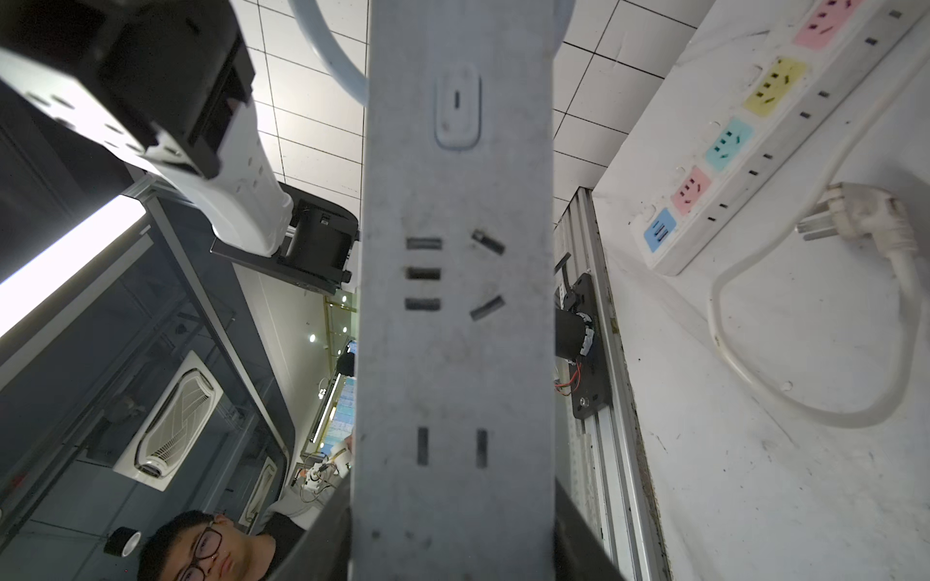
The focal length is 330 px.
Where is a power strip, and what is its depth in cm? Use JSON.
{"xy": [812, 69], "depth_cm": 22.5}
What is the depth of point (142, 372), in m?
2.50
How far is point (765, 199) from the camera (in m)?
0.27
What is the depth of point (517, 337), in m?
0.07
